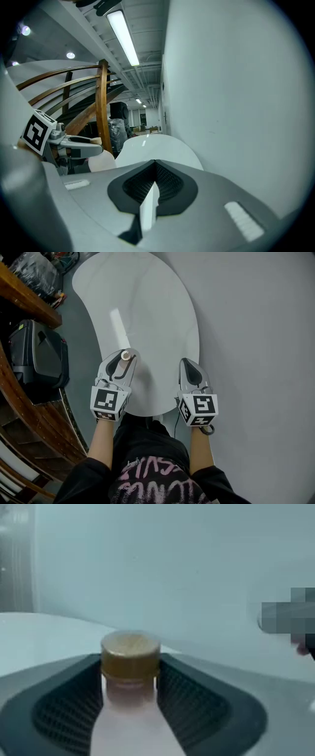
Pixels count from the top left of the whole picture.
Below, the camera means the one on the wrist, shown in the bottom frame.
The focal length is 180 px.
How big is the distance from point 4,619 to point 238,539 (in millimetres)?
887

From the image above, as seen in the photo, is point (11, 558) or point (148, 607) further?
point (11, 558)

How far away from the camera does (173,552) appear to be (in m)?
0.457

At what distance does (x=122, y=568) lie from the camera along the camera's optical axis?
0.549 metres

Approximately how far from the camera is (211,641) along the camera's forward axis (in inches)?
19.56

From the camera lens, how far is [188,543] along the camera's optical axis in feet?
1.416

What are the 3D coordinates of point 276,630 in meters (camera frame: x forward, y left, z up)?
(0.190, -0.127, -0.007)

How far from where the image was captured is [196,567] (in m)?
0.446

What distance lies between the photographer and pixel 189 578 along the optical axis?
0.464 meters

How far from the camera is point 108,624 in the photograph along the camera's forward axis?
25.81 inches

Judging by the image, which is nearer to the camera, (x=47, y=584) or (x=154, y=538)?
(x=154, y=538)

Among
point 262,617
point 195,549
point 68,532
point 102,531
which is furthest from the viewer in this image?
point 68,532

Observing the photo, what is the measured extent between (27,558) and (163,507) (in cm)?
88.3

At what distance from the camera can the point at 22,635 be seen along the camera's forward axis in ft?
1.730

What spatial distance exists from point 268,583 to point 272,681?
23.0cm

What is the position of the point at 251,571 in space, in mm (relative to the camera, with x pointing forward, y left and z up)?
(392, -219, 121)

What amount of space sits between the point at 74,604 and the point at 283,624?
726 mm
